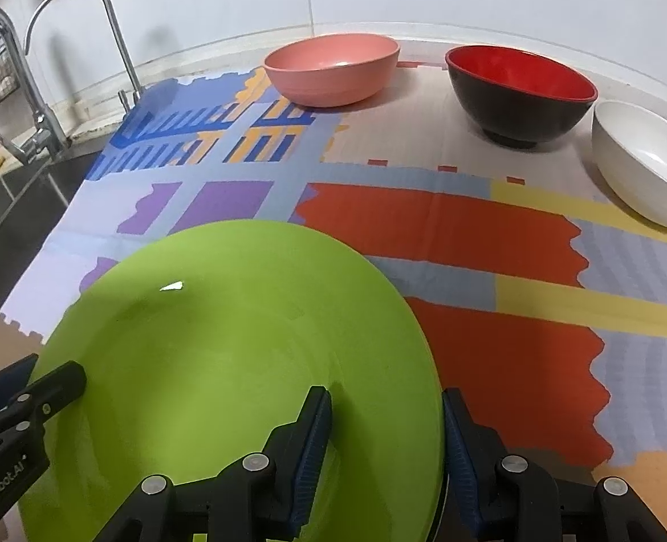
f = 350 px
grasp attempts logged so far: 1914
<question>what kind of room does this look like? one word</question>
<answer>Kitchen</answer>
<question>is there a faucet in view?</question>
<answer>Yes, there's a metal faucet at the upper left.</answer>
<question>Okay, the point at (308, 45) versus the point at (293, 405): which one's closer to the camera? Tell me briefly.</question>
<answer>The point at (293, 405) is nearer the lens.</answer>
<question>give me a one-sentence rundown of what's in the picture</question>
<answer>A robot gripper is at a large green plate on a colorful patterned cloth, with several bowls along the back near a sink.</answer>
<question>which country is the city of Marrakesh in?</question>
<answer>Morocco</answer>
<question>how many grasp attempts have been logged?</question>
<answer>1914 grasp attempts</answer>
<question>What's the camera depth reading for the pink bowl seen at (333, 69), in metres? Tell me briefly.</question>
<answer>0.243 metres.</answer>
